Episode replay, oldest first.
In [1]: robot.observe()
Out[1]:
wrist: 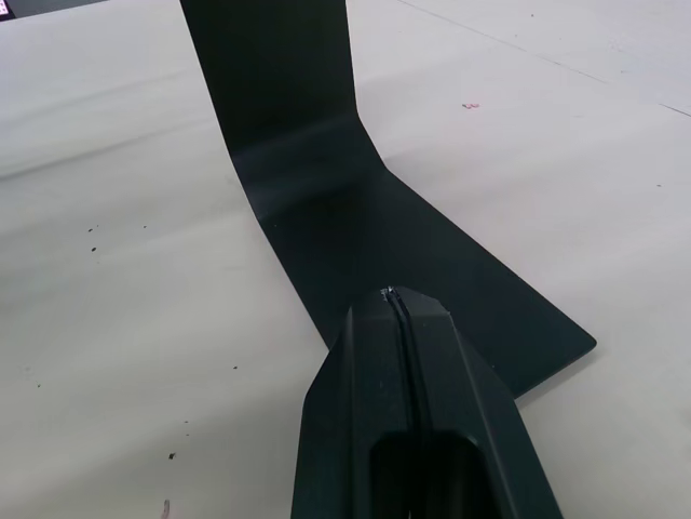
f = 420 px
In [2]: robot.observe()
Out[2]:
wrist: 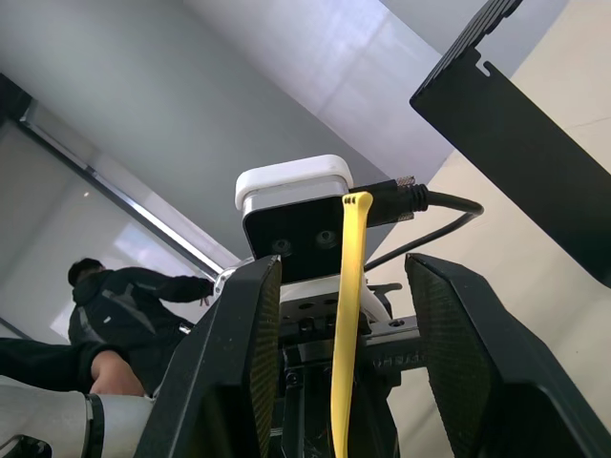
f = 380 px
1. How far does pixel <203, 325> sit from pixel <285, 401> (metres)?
0.086 m
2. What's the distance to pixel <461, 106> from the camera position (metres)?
0.191 m
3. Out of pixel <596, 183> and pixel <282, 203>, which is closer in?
pixel <282, 203>
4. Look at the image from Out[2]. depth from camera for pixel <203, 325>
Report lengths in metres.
0.067 m
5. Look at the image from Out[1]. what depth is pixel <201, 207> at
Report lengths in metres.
0.169 m
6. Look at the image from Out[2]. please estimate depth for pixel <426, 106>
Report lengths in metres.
0.190 m
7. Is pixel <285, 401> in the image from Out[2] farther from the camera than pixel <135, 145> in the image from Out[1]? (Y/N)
N
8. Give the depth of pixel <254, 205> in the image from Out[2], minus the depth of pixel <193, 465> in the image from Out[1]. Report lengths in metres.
0.042 m
